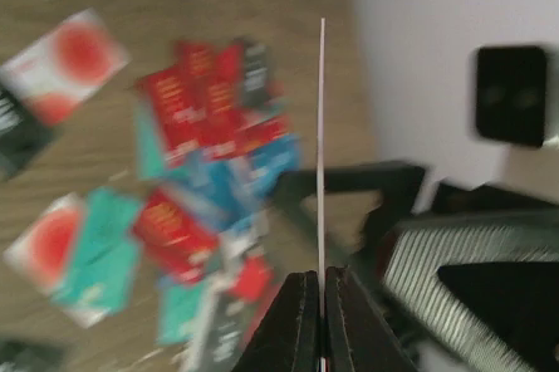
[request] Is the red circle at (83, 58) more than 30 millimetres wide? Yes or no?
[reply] Yes
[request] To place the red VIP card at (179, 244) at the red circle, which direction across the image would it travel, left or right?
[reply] Left
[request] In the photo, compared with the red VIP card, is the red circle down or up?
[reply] Up
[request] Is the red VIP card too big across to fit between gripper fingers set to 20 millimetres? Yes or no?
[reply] Yes
